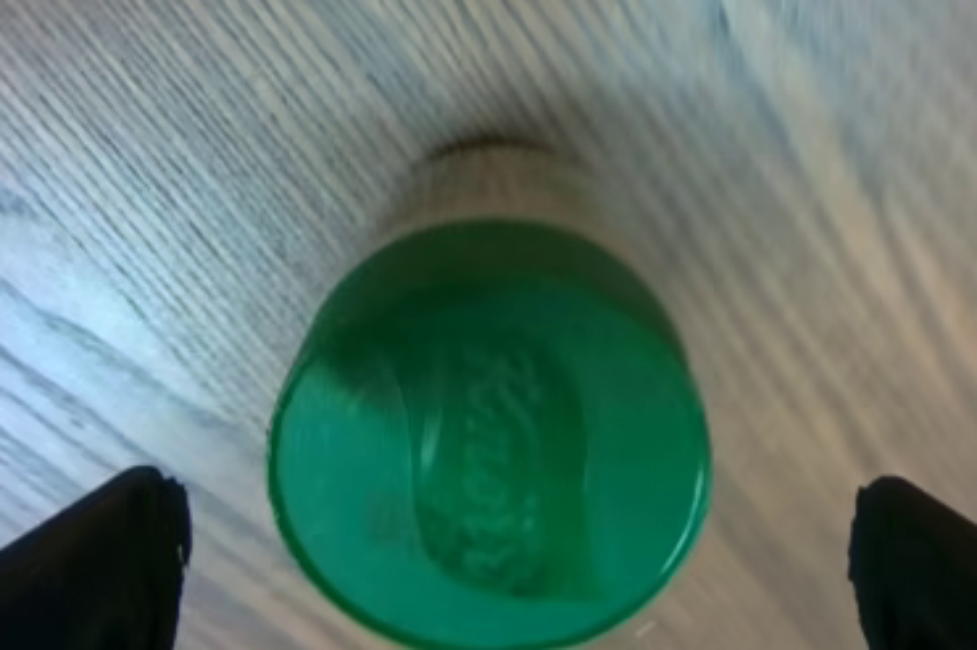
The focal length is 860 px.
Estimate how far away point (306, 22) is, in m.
0.189
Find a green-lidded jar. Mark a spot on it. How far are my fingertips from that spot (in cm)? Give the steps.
Where the fingertips would meet: pixel (535, 518), depth ≈ 9.5 cm
Green-lidded jar: pixel (488, 456), depth ≈ 11.9 cm
Ahead = object depth - fingertip depth = 11.9 - 9.5 = 2.4 cm
Right of the fingertips ≈ -0.7 cm
Down from the fingertips ≈ 0.0 cm
Straight-line distance = sqrt(ahead^2 + right^2 + down^2) = sqrt(2.4^2 + (-0.7)^2 + 0.0^2) = 2.5 cm
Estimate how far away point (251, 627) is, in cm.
23.1
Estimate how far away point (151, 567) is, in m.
0.087
